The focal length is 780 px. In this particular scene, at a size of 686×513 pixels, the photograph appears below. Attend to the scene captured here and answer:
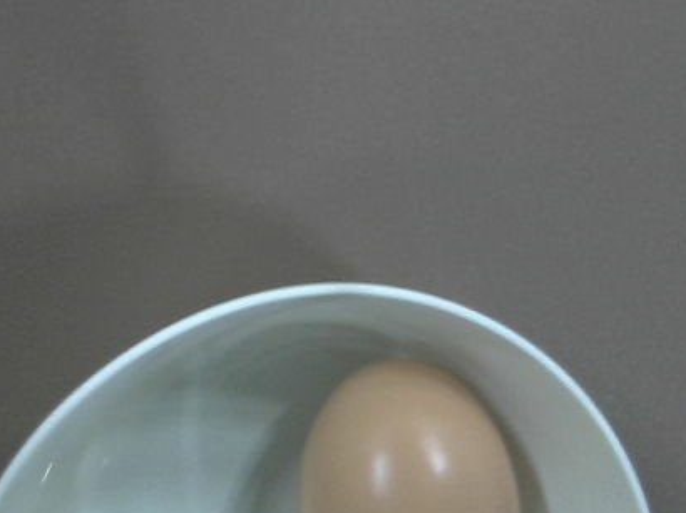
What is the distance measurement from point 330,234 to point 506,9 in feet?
0.225

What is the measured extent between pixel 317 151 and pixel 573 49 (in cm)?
6.8

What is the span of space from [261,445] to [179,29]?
9.1cm

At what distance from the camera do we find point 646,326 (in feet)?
0.644

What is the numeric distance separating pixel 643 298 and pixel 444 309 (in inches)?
2.88

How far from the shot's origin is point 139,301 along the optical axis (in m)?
0.167

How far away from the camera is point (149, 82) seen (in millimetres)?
165

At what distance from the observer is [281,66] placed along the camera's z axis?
0.171m

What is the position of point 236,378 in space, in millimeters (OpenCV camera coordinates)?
(-22, 25, 163)

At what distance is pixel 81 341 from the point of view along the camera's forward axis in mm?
164

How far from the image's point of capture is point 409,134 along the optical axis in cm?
17.9

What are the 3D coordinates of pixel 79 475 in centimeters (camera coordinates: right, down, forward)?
(-5.2, 4.4, 15.6)

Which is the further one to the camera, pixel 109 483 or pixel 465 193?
pixel 465 193

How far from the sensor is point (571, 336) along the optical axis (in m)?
0.192

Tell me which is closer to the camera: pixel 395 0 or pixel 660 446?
pixel 395 0

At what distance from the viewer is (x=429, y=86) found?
18.0 cm

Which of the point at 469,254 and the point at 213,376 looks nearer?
the point at 213,376

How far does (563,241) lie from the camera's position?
0.190 metres

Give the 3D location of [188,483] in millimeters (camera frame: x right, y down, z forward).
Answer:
(-32, 47, 164)

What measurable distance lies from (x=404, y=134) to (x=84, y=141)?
0.071 meters
